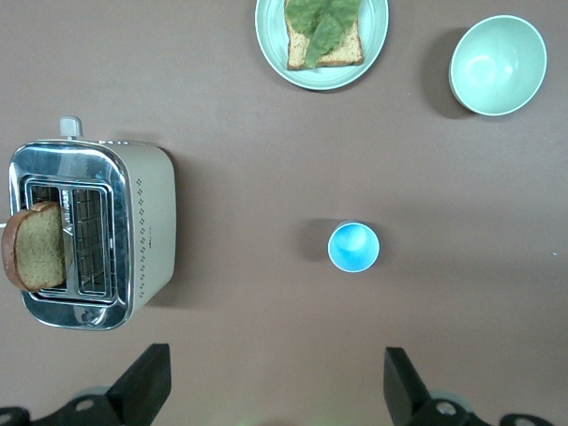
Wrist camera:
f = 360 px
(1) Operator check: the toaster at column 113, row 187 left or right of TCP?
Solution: left
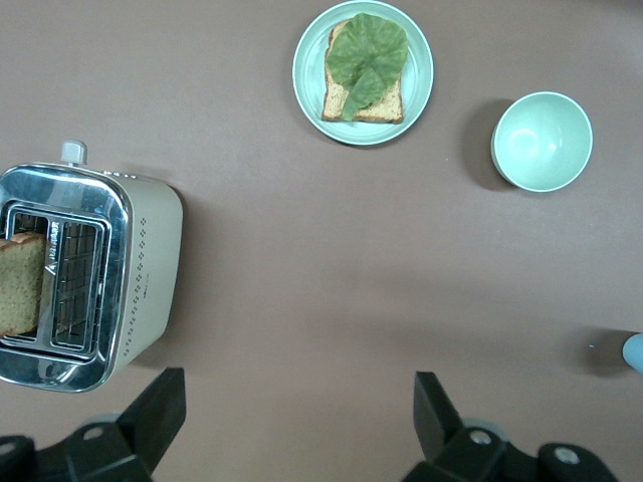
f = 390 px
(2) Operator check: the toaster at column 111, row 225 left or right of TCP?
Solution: left
